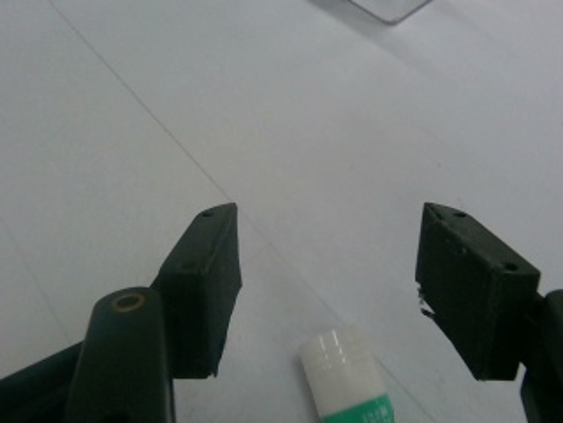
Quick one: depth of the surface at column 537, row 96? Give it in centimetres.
22.3 centimetres
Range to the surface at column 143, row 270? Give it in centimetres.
17.8 centimetres
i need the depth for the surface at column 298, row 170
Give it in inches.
8.0 inches
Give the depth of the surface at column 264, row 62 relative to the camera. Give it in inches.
9.5 inches
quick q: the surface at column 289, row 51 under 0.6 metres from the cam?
Yes
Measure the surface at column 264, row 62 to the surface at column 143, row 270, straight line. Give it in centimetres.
14.6 centimetres
